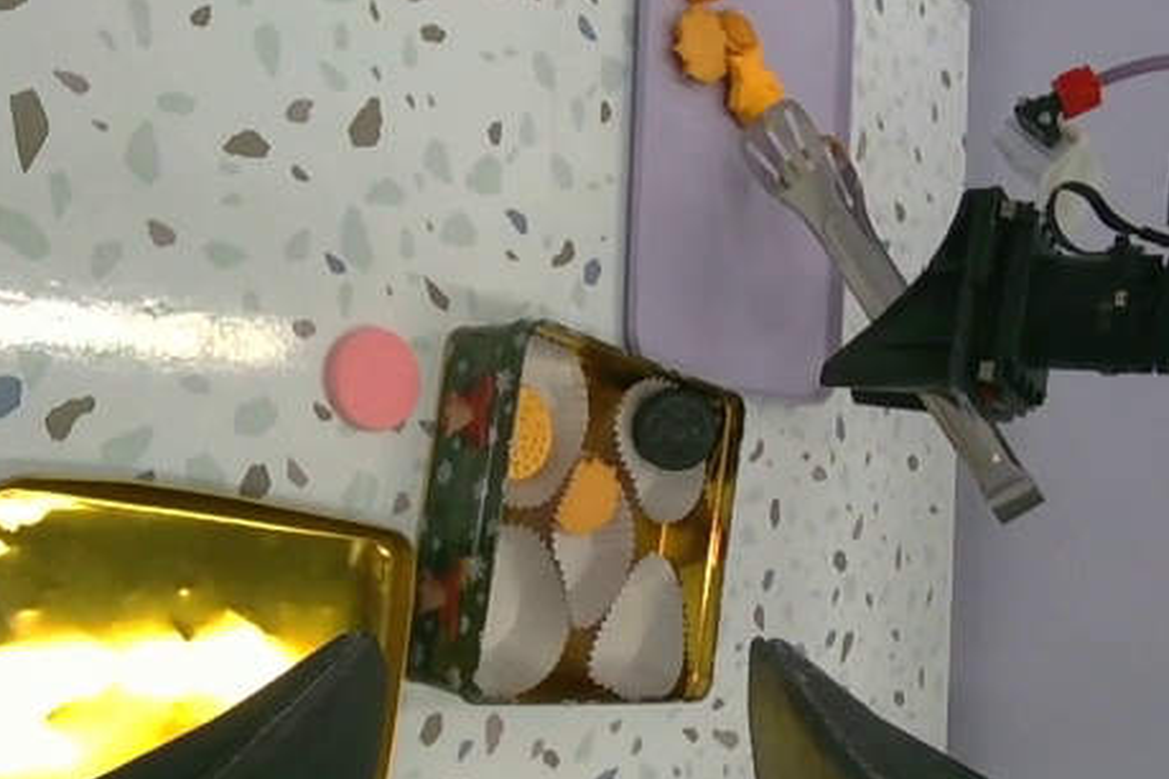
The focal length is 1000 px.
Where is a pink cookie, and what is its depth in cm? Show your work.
Pixel: (373, 370)
Edge pixels: (371, 327), (371, 428)
Apparent size = 428 - 327 = 101 px
Actual size ≈ 4.4 cm
Depth = focal length × actual size / apparent size = 1000 × 4.4 / 101 = 43.6 cm
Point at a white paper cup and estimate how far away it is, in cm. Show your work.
Pixel: (637, 655)
Edge pixels: (637, 563), (637, 698)
Apparent size = 698 - 563 = 135 px
Actual size ≈ 7.0 cm
Depth = focal length × actual size / apparent size = 1000 × 7.0 / 135 = 51.9 cm
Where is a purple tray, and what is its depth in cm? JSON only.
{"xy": [734, 294], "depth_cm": 62.2}
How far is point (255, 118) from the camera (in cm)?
38.8
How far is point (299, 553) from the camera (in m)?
0.407
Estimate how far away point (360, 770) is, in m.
0.132
